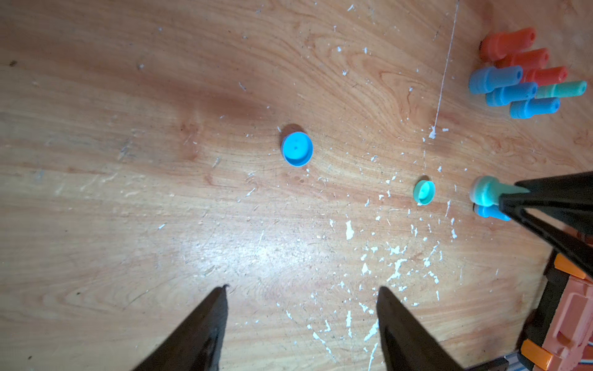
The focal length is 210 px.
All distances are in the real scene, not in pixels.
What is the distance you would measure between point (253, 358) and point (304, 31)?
27.8 cm

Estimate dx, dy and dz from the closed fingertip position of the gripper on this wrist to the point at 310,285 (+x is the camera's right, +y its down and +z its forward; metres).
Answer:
(0.011, 0.050, 0.116)

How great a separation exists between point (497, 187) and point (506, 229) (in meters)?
0.240

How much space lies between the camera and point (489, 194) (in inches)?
7.35

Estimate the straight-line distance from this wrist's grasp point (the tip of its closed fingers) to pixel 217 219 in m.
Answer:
0.097

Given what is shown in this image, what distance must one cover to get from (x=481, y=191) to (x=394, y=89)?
120 millimetres

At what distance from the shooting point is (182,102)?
14.0 cm

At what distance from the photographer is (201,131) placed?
14.8cm

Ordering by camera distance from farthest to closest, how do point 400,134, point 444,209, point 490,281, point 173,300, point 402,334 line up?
point 490,281, point 444,209, point 400,134, point 173,300, point 402,334

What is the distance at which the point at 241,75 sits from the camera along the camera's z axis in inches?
5.93

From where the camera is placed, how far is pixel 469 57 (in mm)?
233

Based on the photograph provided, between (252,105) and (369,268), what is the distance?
0.205 m

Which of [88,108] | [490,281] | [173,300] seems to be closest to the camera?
[88,108]

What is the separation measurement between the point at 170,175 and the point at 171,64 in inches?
2.69

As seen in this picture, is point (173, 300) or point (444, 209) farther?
point (444, 209)

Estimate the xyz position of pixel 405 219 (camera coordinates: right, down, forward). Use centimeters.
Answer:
(12.4, 4.4, 24.5)

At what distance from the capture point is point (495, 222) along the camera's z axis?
323mm

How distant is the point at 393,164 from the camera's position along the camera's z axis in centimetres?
22.1

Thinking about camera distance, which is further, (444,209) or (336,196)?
(444,209)

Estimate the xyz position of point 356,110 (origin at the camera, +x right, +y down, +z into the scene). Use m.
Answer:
(0.052, -0.059, 0.192)

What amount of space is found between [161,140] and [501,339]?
25.90 inches

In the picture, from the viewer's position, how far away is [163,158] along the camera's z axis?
0.467ft

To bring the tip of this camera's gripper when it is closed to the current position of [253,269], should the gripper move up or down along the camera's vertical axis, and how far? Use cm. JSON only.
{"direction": "down", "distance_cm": 2.4}

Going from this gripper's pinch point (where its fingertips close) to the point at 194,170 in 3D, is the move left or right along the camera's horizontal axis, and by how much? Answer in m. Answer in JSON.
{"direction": "left", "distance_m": 0.077}

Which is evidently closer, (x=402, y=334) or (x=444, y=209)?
(x=402, y=334)

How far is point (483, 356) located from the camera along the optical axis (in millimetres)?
400

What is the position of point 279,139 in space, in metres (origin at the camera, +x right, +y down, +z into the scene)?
(-0.017, -0.030, 0.170)
